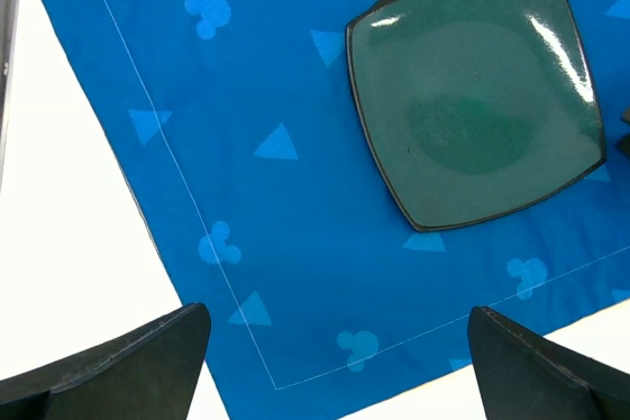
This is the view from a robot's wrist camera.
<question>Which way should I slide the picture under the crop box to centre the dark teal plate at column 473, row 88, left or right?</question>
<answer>left</answer>
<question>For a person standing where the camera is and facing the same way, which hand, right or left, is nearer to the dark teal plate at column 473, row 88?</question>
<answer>right</answer>
